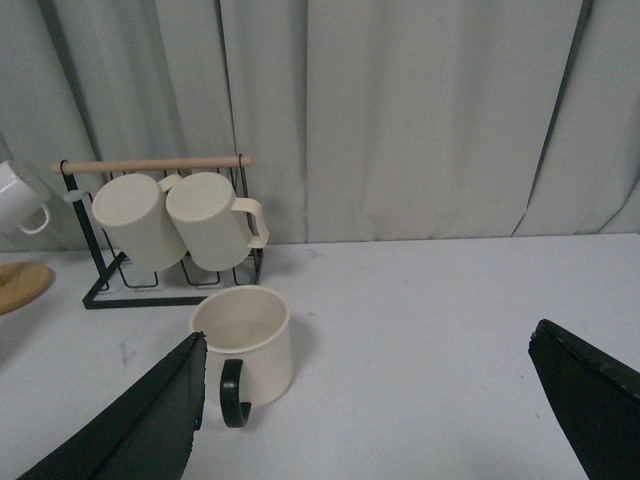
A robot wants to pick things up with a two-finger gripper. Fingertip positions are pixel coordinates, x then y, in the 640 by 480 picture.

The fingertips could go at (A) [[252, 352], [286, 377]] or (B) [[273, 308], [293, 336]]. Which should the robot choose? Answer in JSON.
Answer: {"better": "A", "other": "finger_hits_object"}

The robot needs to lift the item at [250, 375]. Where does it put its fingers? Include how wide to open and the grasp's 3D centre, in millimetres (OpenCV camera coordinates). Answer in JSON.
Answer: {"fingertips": [[210, 374], [301, 337]], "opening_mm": 90, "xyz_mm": [-58, 102, 368]}

